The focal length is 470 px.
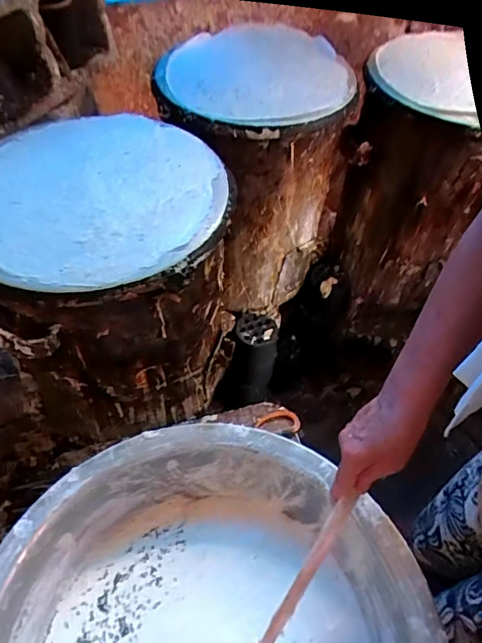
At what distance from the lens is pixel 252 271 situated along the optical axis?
1.095m

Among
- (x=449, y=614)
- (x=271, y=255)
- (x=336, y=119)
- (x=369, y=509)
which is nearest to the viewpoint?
(x=369, y=509)

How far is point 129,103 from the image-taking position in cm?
144.5

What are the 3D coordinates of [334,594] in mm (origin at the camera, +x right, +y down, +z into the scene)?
(123, 358, 615)

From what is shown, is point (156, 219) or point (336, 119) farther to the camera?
point (336, 119)

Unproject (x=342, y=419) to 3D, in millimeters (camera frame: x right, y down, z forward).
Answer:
(293, 283, 1350)

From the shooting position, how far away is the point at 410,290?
1169 mm

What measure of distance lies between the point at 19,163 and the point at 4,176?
0.150 ft

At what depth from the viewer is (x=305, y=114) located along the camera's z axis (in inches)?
32.59

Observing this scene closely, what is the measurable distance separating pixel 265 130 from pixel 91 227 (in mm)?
376

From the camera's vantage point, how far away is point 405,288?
46.10 inches

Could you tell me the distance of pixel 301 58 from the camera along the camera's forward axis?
3.173 feet

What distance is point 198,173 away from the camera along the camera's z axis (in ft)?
2.222

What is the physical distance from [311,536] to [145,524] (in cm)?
24.1

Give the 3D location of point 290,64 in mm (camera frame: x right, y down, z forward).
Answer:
(101, -520, 948)

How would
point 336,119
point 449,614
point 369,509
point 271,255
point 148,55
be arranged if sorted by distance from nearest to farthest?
point 369,509 < point 449,614 < point 336,119 < point 271,255 < point 148,55

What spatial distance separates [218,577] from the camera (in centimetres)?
64.0

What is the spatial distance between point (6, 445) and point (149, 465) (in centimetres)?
45.3

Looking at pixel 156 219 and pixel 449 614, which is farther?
pixel 449 614

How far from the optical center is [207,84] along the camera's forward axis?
89.0cm

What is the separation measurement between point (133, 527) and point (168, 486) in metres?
0.078

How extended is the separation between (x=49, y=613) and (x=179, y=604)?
0.549ft

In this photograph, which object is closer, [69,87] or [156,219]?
[156,219]
